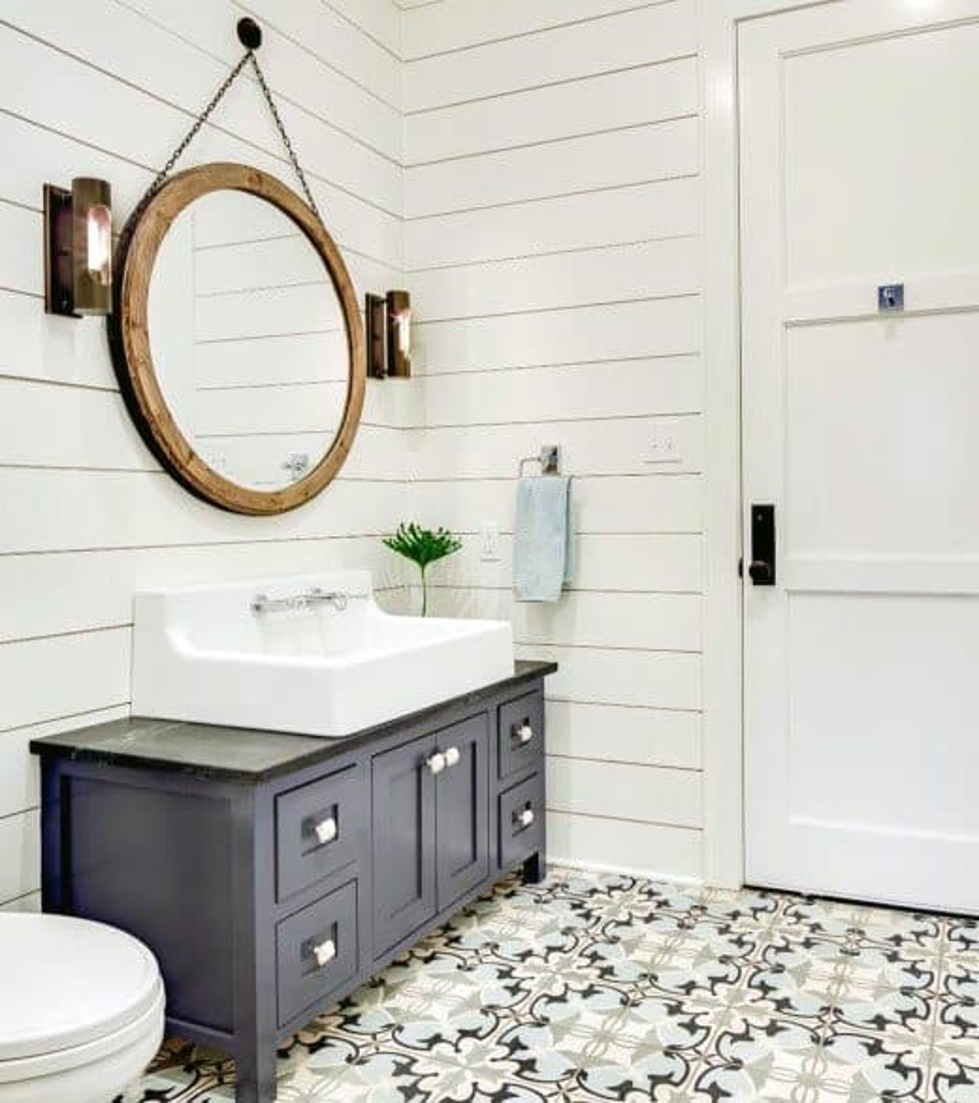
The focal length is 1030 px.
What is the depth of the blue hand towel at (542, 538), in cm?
308.2
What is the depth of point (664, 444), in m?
3.008
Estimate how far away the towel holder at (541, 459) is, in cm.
315.4
